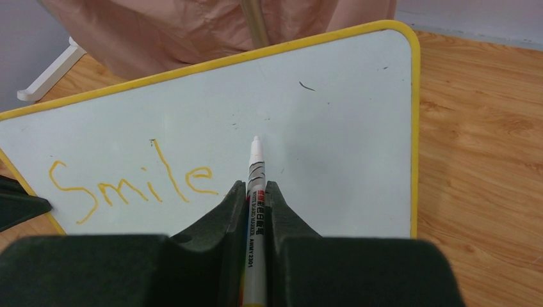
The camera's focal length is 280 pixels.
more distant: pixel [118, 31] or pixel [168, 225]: pixel [118, 31]
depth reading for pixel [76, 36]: 41.4 centimetres
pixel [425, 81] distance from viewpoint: 43.2 centimetres
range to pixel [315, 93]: 20.1 centimetres
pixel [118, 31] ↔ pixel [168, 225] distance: 30.3 centimetres
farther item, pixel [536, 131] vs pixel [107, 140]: pixel [536, 131]
